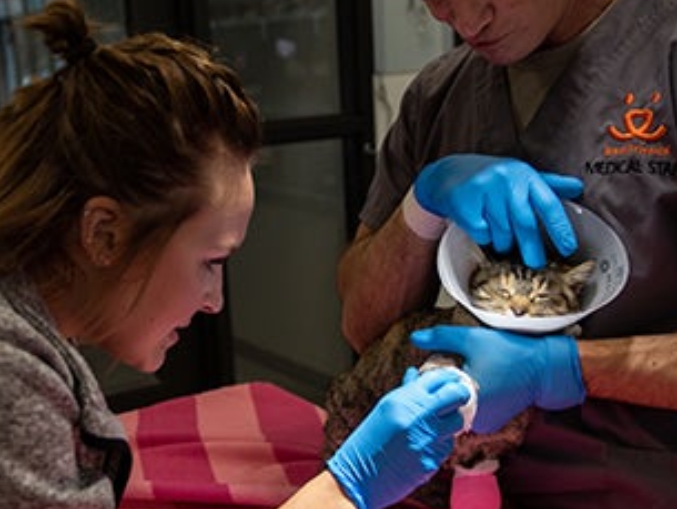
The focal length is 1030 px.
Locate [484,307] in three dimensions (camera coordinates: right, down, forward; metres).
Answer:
(0.17, 0.06, 1.21)

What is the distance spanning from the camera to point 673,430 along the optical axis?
1.26 meters

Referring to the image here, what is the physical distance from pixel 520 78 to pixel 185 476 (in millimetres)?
752

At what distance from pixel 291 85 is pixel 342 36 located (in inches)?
9.0

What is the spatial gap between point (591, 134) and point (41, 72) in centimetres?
206

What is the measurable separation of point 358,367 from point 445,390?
337mm

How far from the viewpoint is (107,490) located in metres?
0.90

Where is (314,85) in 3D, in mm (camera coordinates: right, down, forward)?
(-83, -561, 3429)

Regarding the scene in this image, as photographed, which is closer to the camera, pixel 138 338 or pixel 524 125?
pixel 138 338

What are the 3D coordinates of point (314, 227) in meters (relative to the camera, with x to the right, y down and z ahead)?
(-0.09, -0.09, 3.58)

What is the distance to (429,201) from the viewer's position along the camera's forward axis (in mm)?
1326

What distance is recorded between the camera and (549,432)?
4.33ft

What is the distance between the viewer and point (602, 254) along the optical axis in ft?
4.03

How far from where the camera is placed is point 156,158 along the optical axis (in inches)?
37.1

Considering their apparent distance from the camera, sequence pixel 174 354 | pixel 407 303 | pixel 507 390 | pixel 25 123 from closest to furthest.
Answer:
pixel 25 123 < pixel 507 390 < pixel 407 303 < pixel 174 354

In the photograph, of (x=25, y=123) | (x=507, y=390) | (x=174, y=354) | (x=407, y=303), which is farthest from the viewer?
(x=174, y=354)

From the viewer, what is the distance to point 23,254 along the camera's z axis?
2.94 ft

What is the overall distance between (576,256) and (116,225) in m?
0.57

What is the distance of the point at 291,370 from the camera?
368 cm

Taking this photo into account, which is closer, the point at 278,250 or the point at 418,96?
the point at 418,96

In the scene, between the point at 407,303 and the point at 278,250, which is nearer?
the point at 407,303

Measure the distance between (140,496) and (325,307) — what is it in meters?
2.19

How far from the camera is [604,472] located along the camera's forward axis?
1.28m
